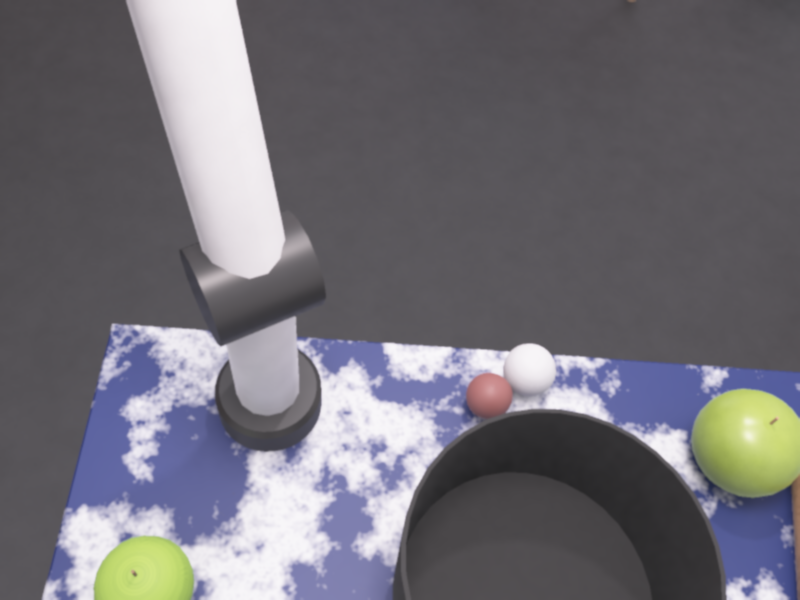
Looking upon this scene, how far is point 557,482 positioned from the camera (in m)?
0.637

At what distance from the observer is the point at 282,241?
0.469 meters

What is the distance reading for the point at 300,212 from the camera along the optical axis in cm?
164.5

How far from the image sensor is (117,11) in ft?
6.248

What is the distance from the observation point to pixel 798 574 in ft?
1.985

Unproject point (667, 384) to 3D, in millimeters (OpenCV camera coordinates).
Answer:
(228, 72, 694)

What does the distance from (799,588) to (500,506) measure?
22.5 cm

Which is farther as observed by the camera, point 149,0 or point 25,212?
point 25,212

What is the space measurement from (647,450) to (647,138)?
142.5 cm

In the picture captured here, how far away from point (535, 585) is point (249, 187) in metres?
0.363

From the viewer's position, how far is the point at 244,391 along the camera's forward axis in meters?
0.588

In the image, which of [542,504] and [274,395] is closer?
[274,395]

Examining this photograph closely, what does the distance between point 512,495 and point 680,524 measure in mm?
131

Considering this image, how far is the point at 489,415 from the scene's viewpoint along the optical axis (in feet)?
2.108

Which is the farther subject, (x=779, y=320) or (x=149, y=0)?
(x=779, y=320)

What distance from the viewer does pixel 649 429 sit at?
67.1 cm

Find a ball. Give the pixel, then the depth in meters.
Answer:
[489, 395], 0.636 meters

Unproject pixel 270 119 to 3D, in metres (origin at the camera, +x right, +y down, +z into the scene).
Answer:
(-0.281, -0.392, 1.768)
